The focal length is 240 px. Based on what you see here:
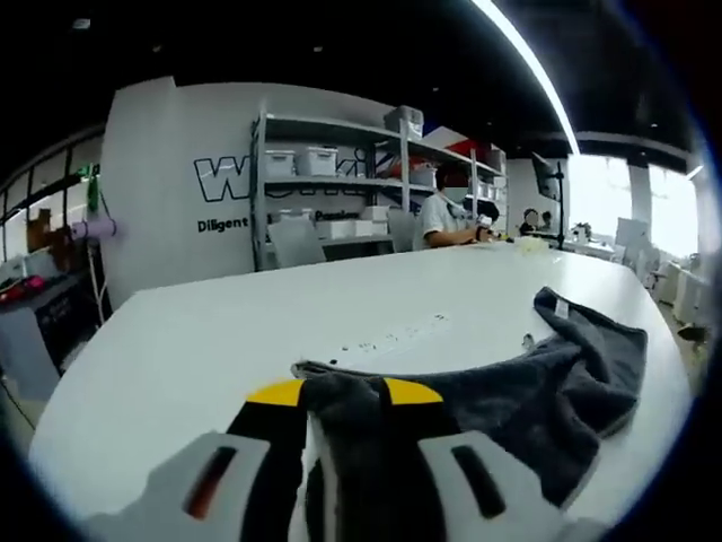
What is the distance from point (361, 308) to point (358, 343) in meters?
0.08

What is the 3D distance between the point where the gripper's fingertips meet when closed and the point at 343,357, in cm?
14.6

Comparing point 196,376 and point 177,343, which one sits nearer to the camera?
point 196,376

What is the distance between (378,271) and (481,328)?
26.0 cm

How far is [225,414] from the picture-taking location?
174 millimetres

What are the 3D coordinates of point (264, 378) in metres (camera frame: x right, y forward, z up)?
(-0.101, 0.226, -0.114)

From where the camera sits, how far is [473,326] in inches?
11.55

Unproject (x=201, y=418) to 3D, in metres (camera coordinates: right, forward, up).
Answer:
(-0.153, 0.163, -0.142)

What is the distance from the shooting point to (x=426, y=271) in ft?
1.63

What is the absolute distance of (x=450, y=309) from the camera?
13.57 inches

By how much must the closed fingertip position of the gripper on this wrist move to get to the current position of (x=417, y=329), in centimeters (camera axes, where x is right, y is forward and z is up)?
(8.3, 18.1, -2.5)

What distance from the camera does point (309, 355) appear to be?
26.6cm

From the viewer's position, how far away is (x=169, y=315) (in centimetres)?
34.0

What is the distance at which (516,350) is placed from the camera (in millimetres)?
231

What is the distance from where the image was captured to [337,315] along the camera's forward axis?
34.6 centimetres

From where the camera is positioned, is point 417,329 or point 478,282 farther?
point 478,282

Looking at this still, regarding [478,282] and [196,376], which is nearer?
[196,376]

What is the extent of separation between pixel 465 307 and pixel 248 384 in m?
0.32

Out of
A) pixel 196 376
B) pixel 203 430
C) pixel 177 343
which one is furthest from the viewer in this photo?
pixel 177 343

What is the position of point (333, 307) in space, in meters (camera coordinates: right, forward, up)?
(-0.038, 0.368, -0.054)

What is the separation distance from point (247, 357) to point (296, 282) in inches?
8.65

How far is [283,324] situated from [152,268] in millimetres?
1746

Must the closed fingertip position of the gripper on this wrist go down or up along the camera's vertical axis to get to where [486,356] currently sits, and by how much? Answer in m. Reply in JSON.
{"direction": "down", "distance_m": 0.046}

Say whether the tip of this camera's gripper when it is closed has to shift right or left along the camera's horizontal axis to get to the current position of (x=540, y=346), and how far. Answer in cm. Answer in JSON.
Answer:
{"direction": "right", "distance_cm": 23.3}

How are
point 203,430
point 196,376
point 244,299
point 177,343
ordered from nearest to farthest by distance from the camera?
point 203,430 → point 196,376 → point 177,343 → point 244,299

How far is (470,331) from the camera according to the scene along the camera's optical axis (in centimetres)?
28.5

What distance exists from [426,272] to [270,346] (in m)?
0.35
